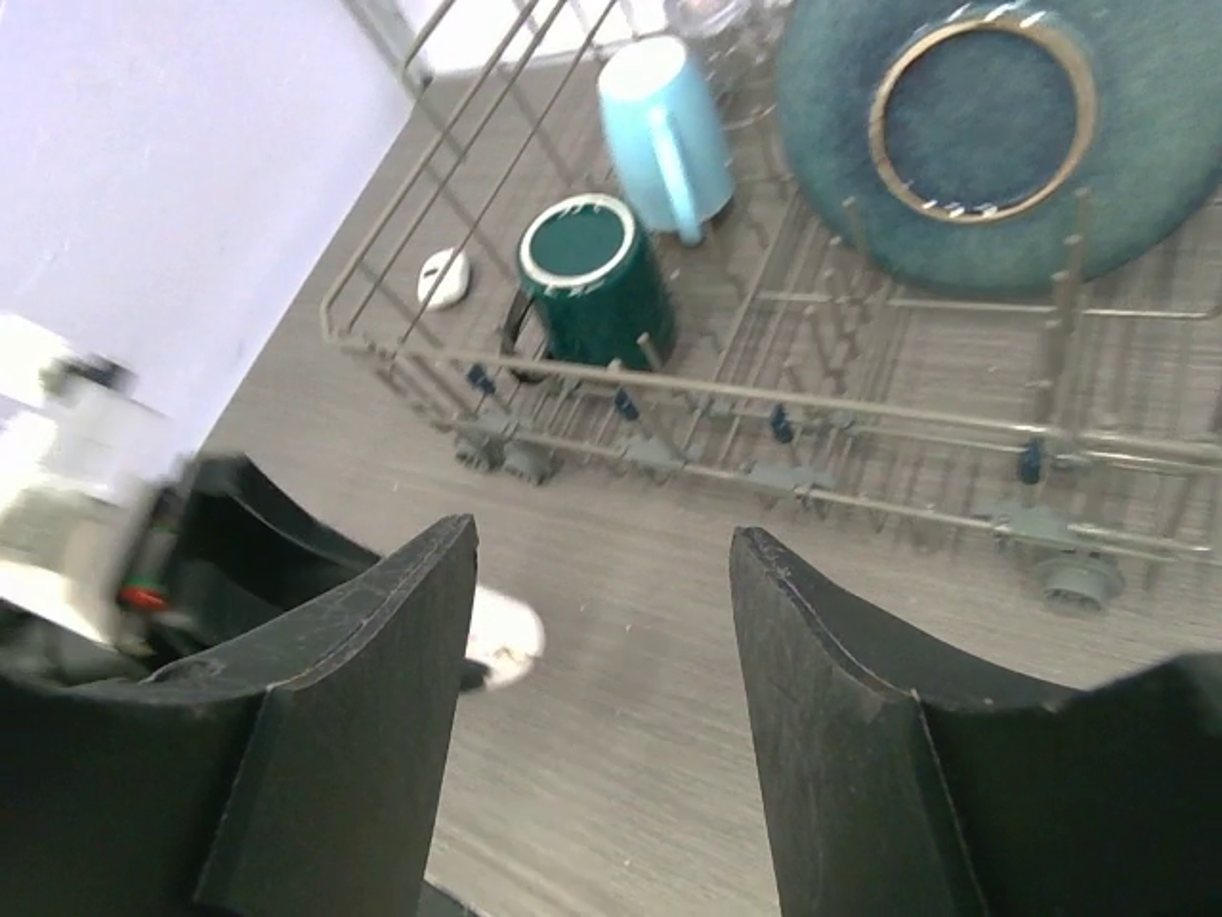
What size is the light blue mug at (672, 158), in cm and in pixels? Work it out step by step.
Actual size ≈ 13.2 cm
Opposite edges: (634, 43), (699, 240)
Apparent size = √((699 - 634)² + (240 - 43)²) = 207 px
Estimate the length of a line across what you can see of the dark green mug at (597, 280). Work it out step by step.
Actual size ≈ 9.0 cm
Opposite edges: (517, 268), (664, 290)
Apparent size = √((664 - 517)² + (290 - 268)²) = 149 px
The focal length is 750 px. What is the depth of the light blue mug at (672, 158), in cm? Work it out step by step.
Depth = focal length · actual size / apparent size = 750 · 13.2 / 207 = 47.8 cm
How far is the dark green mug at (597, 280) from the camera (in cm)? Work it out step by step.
Depth = focal length · actual size / apparent size = 750 · 9.0 / 149 = 45.3 cm
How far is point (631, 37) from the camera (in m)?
0.717
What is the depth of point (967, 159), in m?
0.347
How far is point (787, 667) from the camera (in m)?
0.103
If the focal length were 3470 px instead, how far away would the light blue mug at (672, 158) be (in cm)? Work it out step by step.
Depth = focal length · actual size / apparent size = 3470 · 13.2 / 207 = 221.3 cm
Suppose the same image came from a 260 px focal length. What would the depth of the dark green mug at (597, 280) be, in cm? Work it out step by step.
Depth = focal length · actual size / apparent size = 260 · 9.0 / 149 = 15.7 cm
